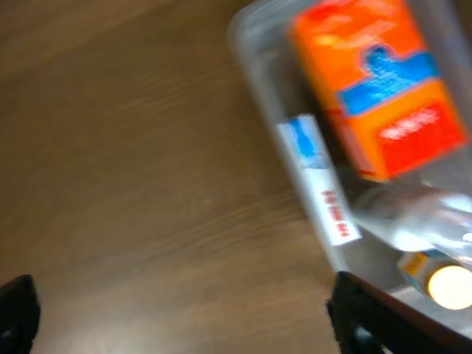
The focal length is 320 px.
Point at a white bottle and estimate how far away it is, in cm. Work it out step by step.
Pixel: (424, 217)
Endpoints: (424, 250), (436, 189)
Size in pixels = sqrt((436 - 424)^2 + (250 - 189)^2) = 62 px
True size ≈ 4.7 cm
Distance from the camera = focal length * true size / size in pixels = 320 * 4.7 / 62 = 24.3 cm
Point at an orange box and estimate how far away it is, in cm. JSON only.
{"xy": [369, 65], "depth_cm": 23.6}
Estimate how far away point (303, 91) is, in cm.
32.6
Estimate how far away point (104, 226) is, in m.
0.382
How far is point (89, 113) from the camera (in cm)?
37.1
